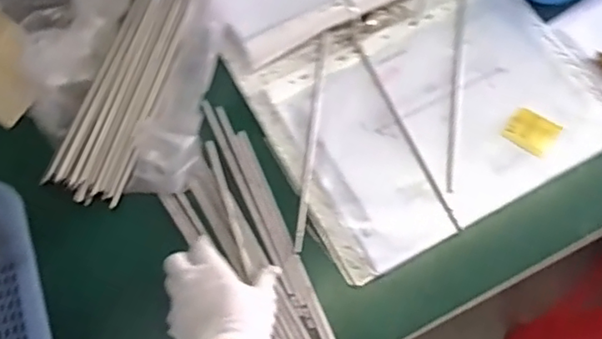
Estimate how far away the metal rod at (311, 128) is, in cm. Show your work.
Edges: (325, 31), (296, 253)
Physical size ≈ 24.0 cm
Apparent size = √((325 − 296)² + (253 − 31)²) = 224 px
Focal length ≈ 600 px
Distance = focal length × physical size / apparent size = 600 × 24.0 / 224 = 64.3 cm
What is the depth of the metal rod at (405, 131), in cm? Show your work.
Edges: (352, 34), (456, 228)
Physical size ≈ 23.7 cm
Apparent size = √((456 − 352)² + (228 − 34)²) = 220 px
Distance = focal length × physical size / apparent size = 600 × 23.7 / 220 = 64.6 cm
